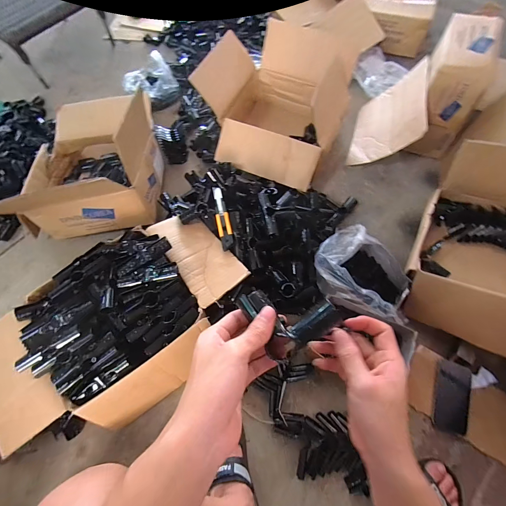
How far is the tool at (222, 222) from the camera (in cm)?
73.8
